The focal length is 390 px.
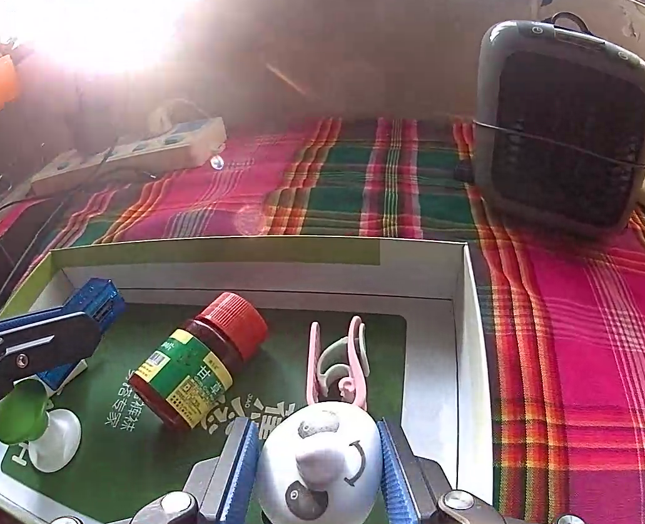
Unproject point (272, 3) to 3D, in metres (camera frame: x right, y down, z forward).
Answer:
(-0.050, -0.282, 0.343)

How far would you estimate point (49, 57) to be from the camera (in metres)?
0.404

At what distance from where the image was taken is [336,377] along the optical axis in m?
0.139

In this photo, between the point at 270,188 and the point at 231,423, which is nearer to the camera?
the point at 231,423

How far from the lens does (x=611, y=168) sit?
0.179 m

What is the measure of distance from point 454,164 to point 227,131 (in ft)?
0.829

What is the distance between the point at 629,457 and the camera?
4.26 inches

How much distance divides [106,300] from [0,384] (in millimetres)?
66

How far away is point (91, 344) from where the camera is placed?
0.133 metres

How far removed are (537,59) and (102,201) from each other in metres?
0.367

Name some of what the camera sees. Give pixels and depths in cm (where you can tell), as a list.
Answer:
- tray [465,312]
- red-capped bottle [196,362]: 13.1 cm

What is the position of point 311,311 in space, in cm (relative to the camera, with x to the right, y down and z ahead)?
(-0.5, 2.4, 18.4)

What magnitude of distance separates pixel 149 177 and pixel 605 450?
1.315ft

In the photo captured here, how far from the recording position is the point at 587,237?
0.221m

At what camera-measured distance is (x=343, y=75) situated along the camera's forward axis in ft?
1.253

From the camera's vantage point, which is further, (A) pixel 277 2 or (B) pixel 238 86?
(B) pixel 238 86

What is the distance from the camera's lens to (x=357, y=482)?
3.58 inches

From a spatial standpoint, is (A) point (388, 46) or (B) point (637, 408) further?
(A) point (388, 46)
